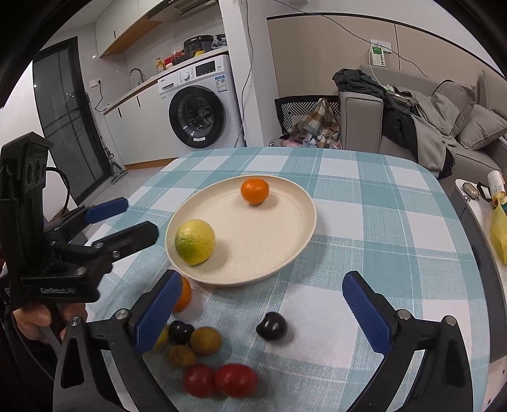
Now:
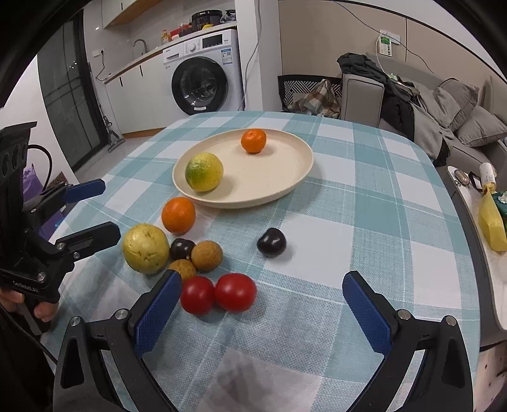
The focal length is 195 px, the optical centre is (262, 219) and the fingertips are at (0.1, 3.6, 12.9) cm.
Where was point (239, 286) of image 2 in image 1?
[239, 376]
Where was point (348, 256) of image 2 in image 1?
[354, 331]
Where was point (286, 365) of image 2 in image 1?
out of view
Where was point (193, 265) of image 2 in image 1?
[193, 351]
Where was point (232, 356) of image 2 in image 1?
out of view
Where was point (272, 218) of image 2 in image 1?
[273, 293]
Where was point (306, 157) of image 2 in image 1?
[309, 212]
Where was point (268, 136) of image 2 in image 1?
[266, 184]
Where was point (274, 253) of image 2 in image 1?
[275, 339]
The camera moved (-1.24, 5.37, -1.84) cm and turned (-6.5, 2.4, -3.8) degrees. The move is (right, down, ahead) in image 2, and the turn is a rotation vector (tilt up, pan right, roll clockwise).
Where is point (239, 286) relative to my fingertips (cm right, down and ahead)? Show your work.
Match in image 1: (239, 376)
Lens distortion: too large to triangulate
Depth ≈ 13.3 cm
Right of the camera ≈ -1.6 cm
Down from the camera ≈ 4.8 cm
Offset = (right, down, depth) − fingertips = (-1.6, 4.8, 13.3) − (0.1, 3.6, 12.9) = (-1.7, 1.2, 0.4) cm
Is that point where the fingertips would close? maybe
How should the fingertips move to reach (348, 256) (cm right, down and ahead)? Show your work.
Match in image 1: (354, 331)
Lens distortion: too large to triangulate
Depth ≈ 17.2 cm
Right of the camera ≈ 8.2 cm
Down from the camera ≈ 3.5 cm
Offset = (right, down, depth) − fingertips = (8.2, 3.5, 17.2) − (0.1, 3.6, 12.9) = (8.1, -0.1, 4.3) cm
Is that point where the fingertips would close? no
